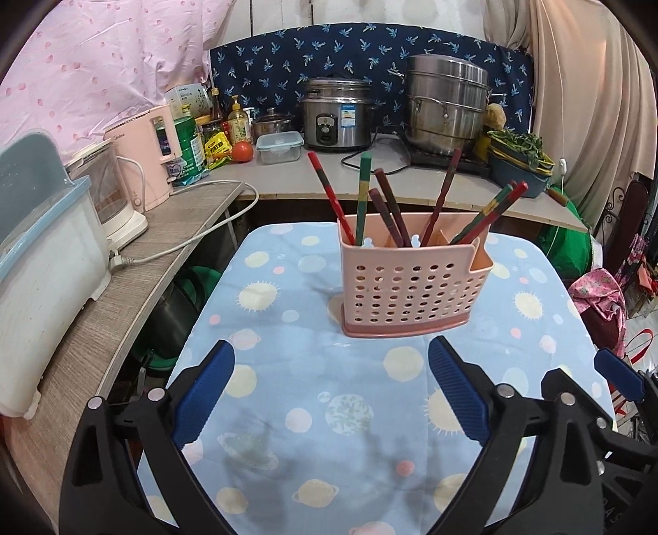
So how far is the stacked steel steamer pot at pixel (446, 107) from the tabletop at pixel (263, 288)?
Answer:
666 millimeters
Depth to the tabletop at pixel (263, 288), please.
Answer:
396 millimeters
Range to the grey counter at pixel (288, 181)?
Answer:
621 millimeters
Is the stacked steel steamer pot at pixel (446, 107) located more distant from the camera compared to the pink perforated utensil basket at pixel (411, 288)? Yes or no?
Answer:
yes
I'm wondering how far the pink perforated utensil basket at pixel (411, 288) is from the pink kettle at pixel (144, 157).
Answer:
623 millimeters
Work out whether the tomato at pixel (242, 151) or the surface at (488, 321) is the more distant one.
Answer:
the tomato at pixel (242, 151)
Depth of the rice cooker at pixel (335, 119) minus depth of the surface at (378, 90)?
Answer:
-155 millimeters
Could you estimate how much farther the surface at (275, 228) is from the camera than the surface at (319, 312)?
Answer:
175 millimeters
